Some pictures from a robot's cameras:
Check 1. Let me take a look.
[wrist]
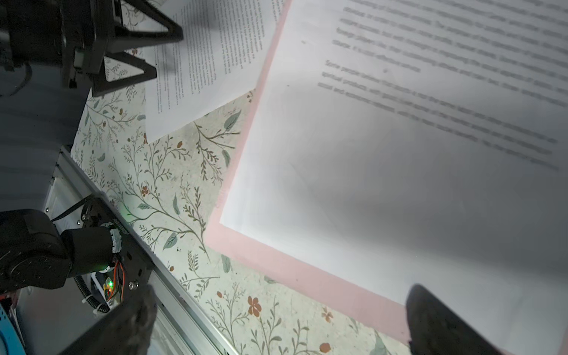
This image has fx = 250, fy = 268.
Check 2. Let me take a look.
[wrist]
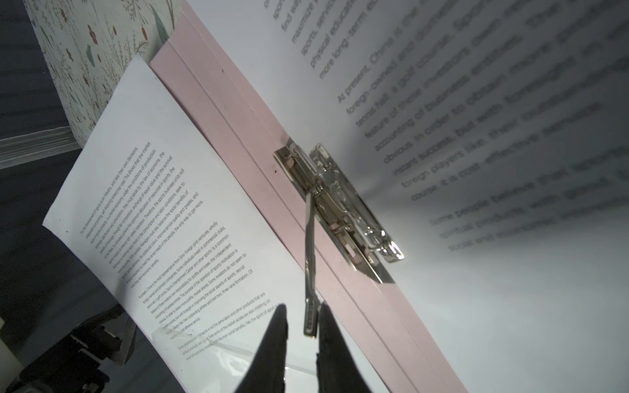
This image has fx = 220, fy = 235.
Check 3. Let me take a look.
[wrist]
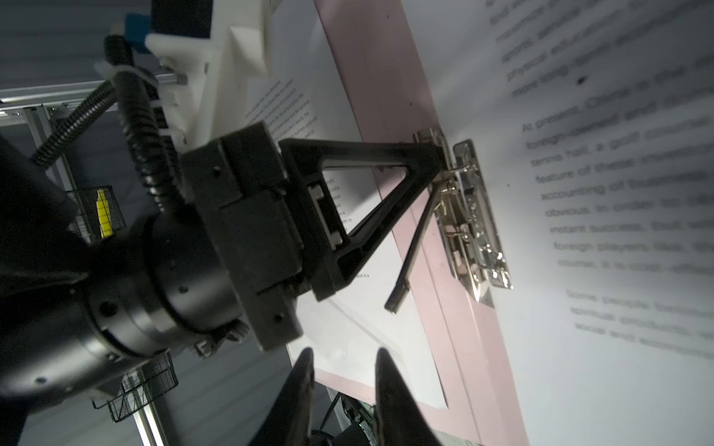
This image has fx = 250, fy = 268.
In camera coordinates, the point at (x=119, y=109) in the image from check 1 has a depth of 44 centimeters.
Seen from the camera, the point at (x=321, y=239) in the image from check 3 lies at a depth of 11 centimeters.
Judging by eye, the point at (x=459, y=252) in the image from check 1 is 18 centimeters from the camera.
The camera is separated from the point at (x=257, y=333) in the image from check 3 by 8 centimeters.
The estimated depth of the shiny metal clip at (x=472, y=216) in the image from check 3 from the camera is 13 centimeters.
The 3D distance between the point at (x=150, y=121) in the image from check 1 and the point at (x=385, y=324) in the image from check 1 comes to 39 centimeters.
